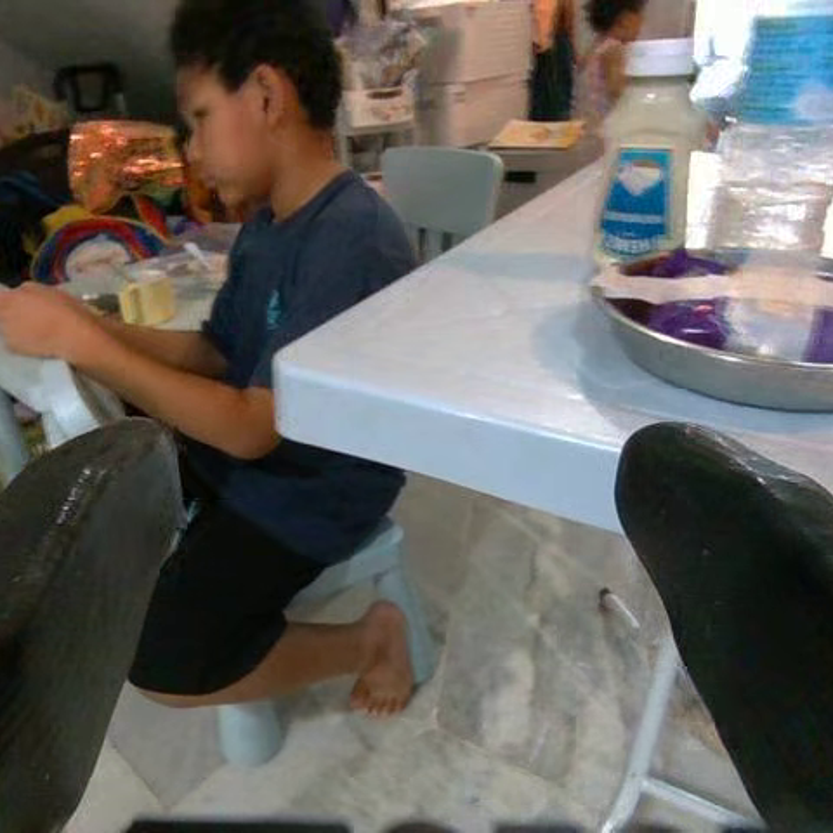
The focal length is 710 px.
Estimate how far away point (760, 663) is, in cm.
7.3
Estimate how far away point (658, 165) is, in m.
0.423
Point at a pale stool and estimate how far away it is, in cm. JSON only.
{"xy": [252, 733], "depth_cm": 95.8}
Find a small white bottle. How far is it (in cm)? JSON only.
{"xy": [653, 131], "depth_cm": 41.4}
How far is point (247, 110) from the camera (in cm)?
77.3
